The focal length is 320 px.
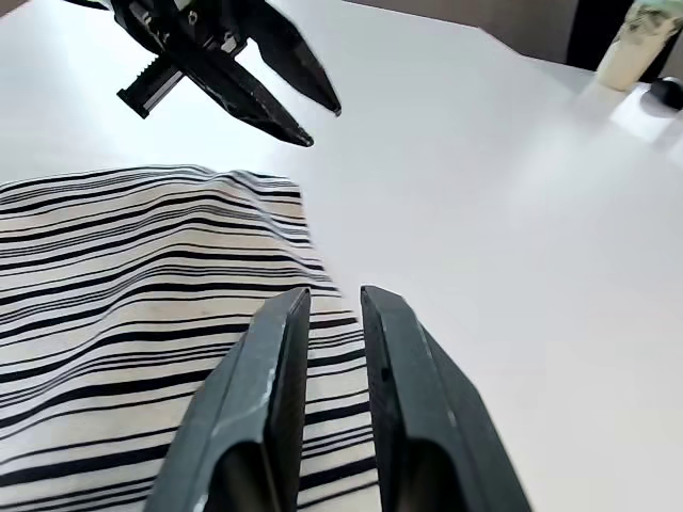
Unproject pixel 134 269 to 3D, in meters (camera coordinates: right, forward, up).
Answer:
(-0.109, 0.173, 0.002)

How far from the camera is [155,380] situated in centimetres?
14.0

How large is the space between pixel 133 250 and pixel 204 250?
37mm

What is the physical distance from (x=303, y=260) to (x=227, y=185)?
3.09 inches

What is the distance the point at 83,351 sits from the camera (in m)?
0.14

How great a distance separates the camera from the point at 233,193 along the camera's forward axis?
21.9 centimetres

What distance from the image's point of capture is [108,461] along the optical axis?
11.9 cm

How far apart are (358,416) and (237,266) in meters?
0.10

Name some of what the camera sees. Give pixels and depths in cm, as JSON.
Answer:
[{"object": "shirt", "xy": [140, 277], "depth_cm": 16.9}, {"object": "pale bottle", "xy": [640, 36], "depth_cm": 53.7}]

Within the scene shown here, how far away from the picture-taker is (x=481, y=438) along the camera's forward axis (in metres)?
0.05

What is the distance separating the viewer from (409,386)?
0.197 ft

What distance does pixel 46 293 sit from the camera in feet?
0.52

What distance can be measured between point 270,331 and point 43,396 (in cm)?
12.3

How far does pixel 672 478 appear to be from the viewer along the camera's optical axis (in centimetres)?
15.2

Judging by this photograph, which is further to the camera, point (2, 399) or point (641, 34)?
point (641, 34)

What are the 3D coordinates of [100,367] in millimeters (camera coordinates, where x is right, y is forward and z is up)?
(-102, 137, -40)

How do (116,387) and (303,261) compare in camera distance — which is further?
(303,261)
